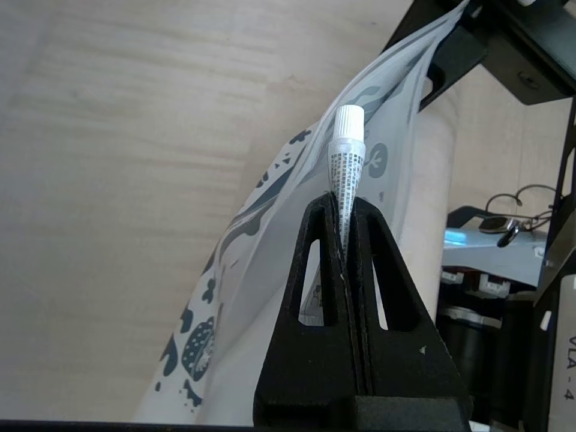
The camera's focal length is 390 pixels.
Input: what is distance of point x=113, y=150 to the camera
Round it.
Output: 22 centimeters
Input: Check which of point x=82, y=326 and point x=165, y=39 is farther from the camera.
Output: Point x=165, y=39
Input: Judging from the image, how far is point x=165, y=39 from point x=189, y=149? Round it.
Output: 7 centimeters
